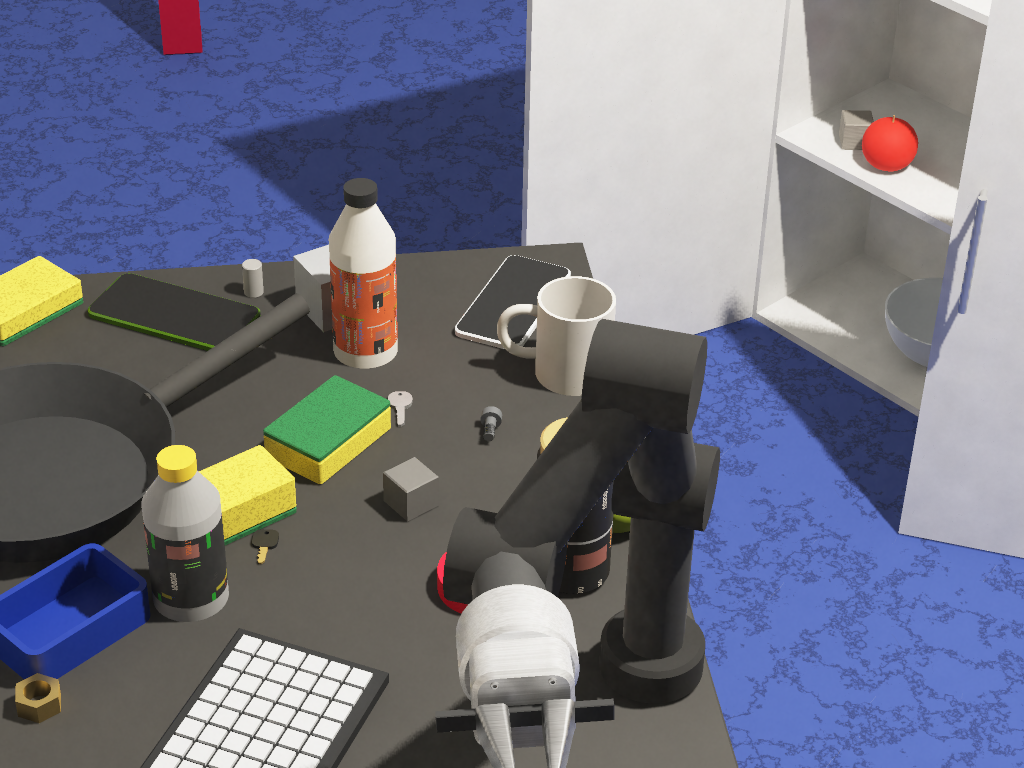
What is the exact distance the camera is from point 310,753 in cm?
153.1

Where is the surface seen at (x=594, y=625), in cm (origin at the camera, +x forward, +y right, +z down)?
(166.6, 6.6, 19.4)

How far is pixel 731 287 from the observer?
10.006ft

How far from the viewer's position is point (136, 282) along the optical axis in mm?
2020

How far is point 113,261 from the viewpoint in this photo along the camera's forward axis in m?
3.20

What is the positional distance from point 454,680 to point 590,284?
0.45 m

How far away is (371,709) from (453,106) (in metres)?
2.13

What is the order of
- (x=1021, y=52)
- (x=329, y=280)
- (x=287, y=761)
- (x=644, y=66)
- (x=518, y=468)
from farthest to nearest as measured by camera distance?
(x=644, y=66)
(x=1021, y=52)
(x=329, y=280)
(x=518, y=468)
(x=287, y=761)

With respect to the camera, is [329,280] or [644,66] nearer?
[329,280]

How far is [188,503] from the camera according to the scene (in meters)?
1.60

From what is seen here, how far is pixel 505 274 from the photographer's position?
2.04 meters

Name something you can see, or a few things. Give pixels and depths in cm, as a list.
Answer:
- cube (411, 489): 174.3 cm
- bottle (184, 539): 160.7 cm

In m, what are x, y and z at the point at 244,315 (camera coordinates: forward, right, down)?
(1.980, -0.256, -0.066)

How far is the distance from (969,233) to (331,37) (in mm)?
1668

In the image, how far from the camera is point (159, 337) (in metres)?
1.96

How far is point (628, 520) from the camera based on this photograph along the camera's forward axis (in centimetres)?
172.5

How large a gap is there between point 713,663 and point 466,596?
1.25 m

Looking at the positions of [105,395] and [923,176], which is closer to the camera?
[105,395]
